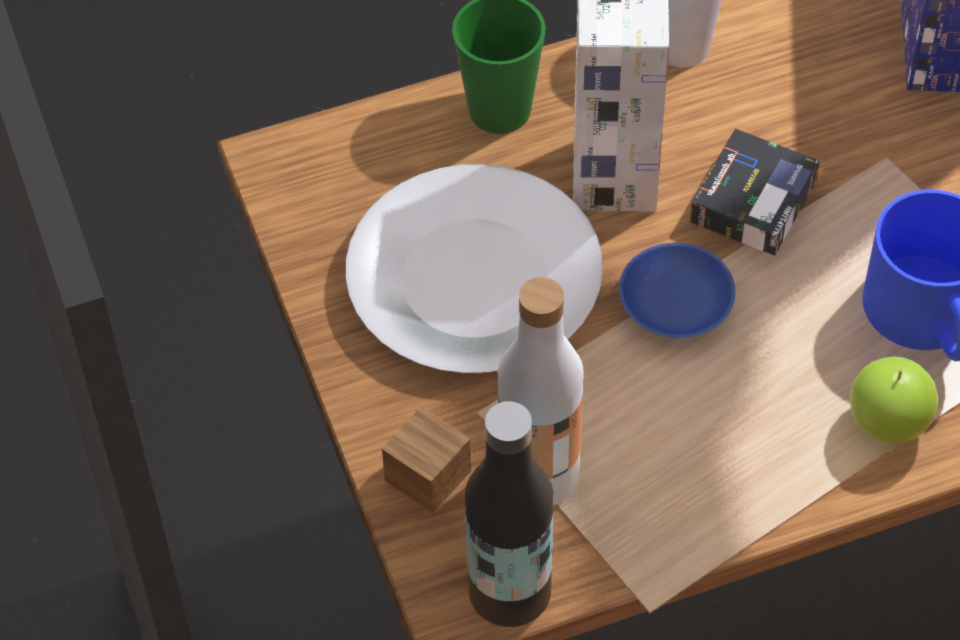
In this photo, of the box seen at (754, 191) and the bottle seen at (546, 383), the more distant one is the box.
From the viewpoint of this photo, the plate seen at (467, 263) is 1.86 meters away.
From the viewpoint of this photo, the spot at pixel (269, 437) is 2.53 meters away.
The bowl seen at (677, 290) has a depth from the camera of 1.83 meters.
